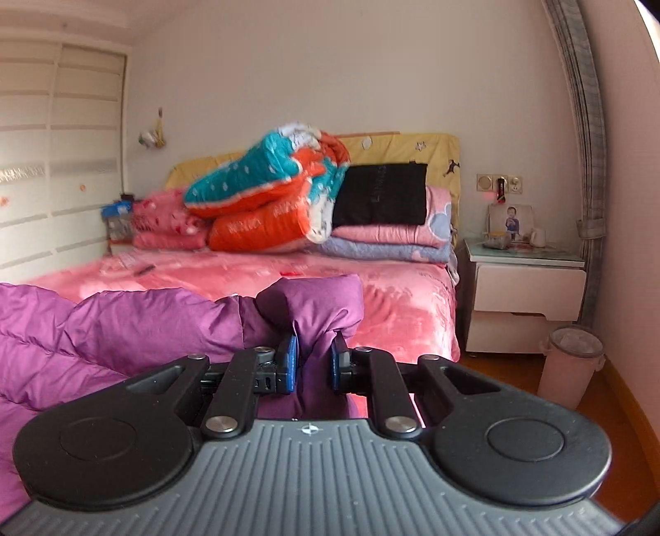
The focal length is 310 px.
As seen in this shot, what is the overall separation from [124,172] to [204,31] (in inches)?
55.41

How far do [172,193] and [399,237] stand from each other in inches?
46.74

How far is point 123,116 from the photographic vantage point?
7.045 ft

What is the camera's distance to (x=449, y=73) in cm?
121.7

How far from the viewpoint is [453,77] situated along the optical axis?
1217 mm

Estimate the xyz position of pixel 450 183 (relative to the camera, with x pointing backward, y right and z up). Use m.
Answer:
(-1.263, 0.596, 0.381)

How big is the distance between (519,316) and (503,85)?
1109 millimetres

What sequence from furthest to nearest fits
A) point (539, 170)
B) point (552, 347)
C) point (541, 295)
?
point (539, 170) → point (541, 295) → point (552, 347)

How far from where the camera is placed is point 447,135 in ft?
4.203

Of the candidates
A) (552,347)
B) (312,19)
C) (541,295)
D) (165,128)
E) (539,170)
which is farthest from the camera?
(165,128)

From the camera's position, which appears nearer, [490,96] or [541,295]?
[541,295]

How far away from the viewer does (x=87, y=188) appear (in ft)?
6.451

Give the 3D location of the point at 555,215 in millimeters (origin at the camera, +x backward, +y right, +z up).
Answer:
(-1181, 1186, 261)

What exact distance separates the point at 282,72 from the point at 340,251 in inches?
47.18

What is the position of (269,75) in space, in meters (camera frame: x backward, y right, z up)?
(-1.589, -0.296, 1.168)

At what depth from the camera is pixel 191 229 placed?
4.426 feet

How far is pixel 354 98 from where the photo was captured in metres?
1.445

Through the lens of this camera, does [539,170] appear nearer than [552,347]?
No

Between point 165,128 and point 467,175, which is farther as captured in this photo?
point 165,128

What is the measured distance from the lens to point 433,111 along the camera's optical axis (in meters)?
1.311

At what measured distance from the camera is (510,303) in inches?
39.74

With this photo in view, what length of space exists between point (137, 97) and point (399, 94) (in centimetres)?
218.1

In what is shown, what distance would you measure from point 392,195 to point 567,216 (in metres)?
0.970
